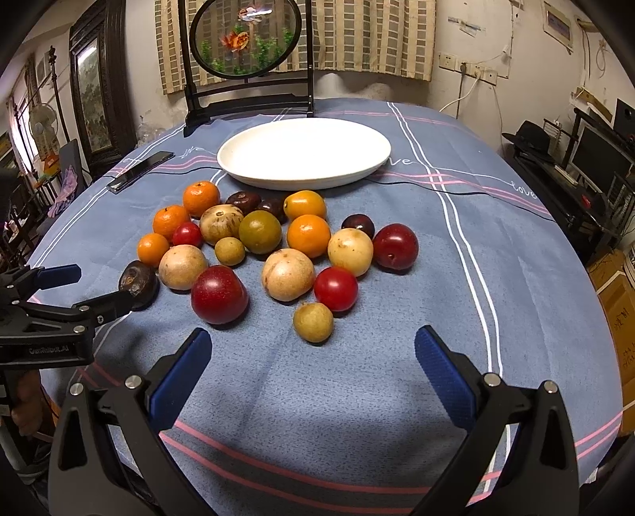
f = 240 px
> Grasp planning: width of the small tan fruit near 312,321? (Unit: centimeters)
About 2.8 centimeters across.
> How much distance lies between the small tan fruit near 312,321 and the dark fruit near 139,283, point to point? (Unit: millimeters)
approx 156 millimeters
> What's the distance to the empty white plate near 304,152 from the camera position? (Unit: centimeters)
That's 36.1 centimeters.
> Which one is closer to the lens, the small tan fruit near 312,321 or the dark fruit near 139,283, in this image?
the small tan fruit
